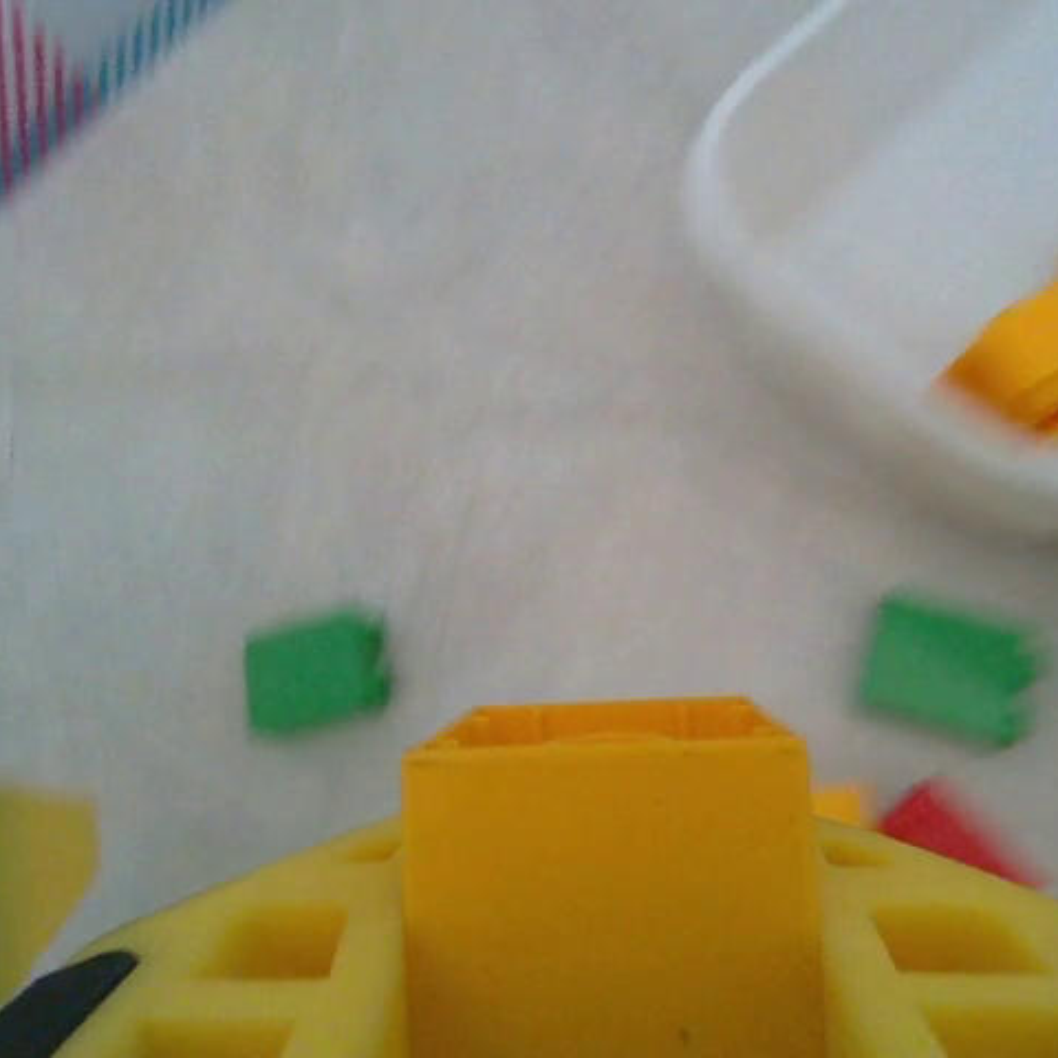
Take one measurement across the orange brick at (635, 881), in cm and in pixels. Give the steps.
Real span ~ 3.0 cm
Endpoints: (405, 889), (817, 875)
Span in pixels = sqrt((817 - 405)**2 + (889 - 875)**2) = 412 px
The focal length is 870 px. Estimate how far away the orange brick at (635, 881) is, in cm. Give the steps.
Depth = focal length * real span / span in pixels = 870 * 3.0 / 412 = 6.3 cm
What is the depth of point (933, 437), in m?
0.207
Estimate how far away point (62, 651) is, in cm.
30.1
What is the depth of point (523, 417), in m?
0.293
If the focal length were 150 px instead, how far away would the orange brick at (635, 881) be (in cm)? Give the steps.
Depth = focal length * real span / span in pixels = 150 * 3.0 / 412 = 1.1 cm
